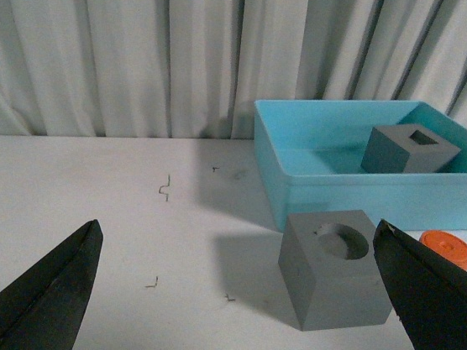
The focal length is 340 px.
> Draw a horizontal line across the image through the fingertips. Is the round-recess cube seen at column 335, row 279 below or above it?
below
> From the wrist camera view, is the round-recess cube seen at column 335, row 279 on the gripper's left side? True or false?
false
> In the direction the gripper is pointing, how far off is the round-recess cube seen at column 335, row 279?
around 13 centimetres
